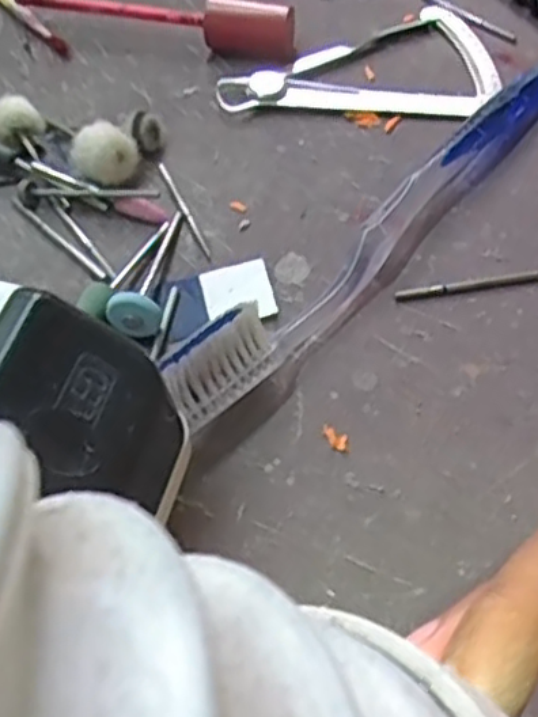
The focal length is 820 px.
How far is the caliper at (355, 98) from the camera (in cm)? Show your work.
Opposite edges: (217, 81), (501, 88)
Real size ≈ 10.2 cm
Apparent size = sqrt((501 - 217)^2 + (88 - 81)^2) = 284 px
Depth = focal length * real size / apparent size = 820 * 10.2 / 284 = 29.5 cm
